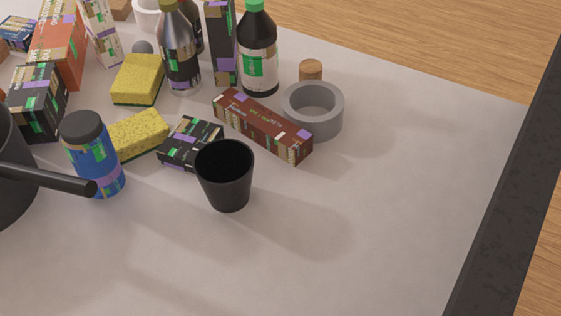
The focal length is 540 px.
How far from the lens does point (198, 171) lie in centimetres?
74.8

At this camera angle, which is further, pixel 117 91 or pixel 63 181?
pixel 117 91

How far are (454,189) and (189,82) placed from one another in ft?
1.54

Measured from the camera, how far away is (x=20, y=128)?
848 millimetres

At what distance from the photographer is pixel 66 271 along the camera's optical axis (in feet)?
2.36

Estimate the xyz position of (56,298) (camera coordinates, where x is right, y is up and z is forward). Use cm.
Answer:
(-28.9, -18.1, 69.3)

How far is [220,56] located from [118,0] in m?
0.34

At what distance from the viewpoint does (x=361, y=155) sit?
33.15 inches

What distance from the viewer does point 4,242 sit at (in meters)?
0.75

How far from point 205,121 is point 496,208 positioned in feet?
2.20

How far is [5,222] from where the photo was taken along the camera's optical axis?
30.00 inches

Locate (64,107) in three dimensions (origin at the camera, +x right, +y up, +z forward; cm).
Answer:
(-37.4, 8.7, 92.8)

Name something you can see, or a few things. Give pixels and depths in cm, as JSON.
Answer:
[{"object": "bottle", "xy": [258, 51], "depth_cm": 86.3}, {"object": "sponge", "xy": [138, 135], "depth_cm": 84.0}, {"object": "box", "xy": [222, 41], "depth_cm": 88.7}]

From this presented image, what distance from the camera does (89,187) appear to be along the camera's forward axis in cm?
63.4

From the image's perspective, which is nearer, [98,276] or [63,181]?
[63,181]

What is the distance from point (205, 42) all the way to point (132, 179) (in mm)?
353

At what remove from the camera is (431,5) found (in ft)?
7.72

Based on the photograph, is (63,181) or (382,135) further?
(382,135)
